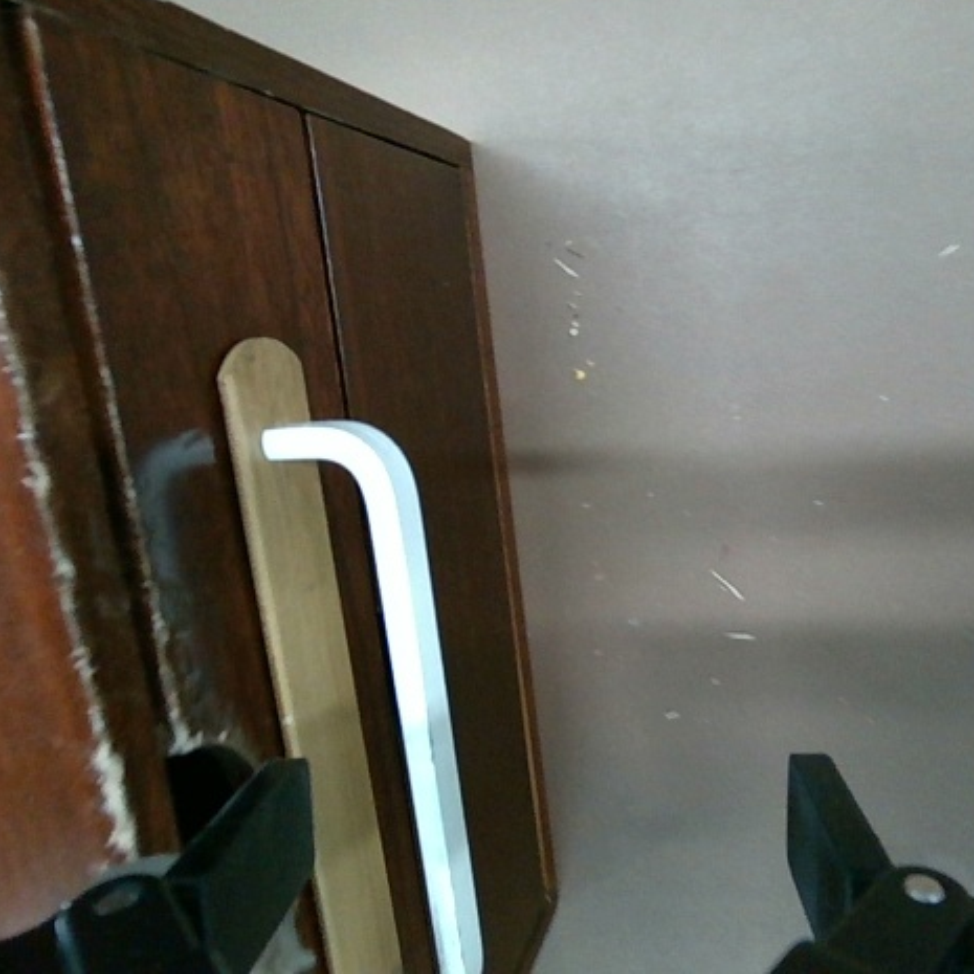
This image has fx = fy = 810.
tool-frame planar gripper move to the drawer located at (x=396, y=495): left: 1.4 inches, then up: 2.3 inches
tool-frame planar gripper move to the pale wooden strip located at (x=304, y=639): left: 2.3 inches, then up: 0.9 inches
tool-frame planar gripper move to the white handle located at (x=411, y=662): left: 1.3 inches, then up: 0.7 inches
